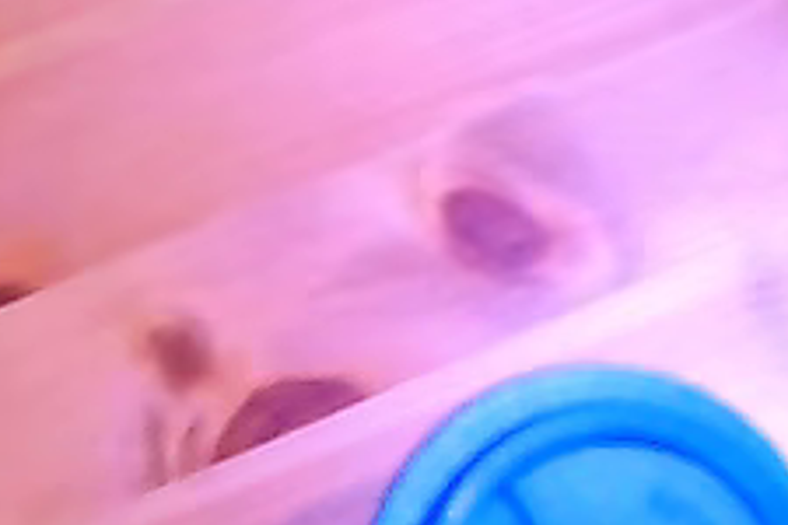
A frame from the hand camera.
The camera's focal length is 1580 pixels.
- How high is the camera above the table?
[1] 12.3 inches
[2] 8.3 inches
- 1
